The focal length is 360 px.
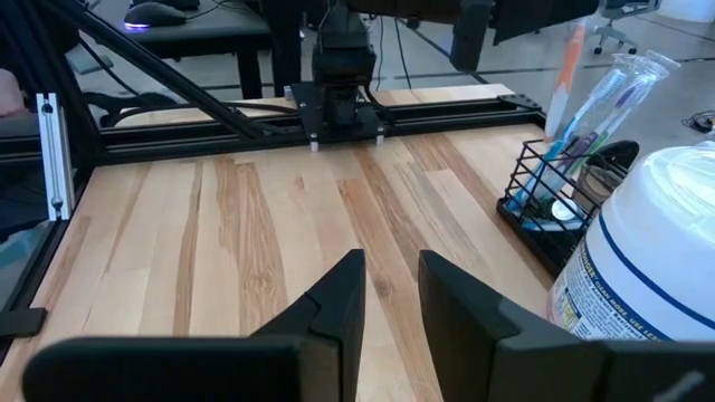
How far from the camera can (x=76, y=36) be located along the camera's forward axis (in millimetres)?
427

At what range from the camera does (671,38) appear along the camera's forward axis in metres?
4.29

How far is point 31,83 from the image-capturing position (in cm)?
41.5

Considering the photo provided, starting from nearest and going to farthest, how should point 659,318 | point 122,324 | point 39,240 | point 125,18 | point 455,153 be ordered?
point 659,318
point 122,324
point 39,240
point 455,153
point 125,18

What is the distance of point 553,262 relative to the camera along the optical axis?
0.39m

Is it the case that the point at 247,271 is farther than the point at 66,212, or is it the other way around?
the point at 66,212

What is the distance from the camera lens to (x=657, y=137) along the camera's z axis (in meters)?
2.55

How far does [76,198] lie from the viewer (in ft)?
1.46

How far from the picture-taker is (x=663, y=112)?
2.88 metres

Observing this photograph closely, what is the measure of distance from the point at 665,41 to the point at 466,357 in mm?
5709

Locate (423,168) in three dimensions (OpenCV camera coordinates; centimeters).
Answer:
(9.8, -5.1, 54.1)

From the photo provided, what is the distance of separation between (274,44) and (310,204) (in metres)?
0.59

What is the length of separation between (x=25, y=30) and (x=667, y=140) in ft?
10.88

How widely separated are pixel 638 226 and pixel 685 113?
147.30 inches

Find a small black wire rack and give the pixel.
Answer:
(559, 191)

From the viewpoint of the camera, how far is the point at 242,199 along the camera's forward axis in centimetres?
46.5

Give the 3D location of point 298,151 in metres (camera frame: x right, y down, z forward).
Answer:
(-0.091, -0.078, 0.558)

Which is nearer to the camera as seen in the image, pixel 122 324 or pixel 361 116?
pixel 122 324
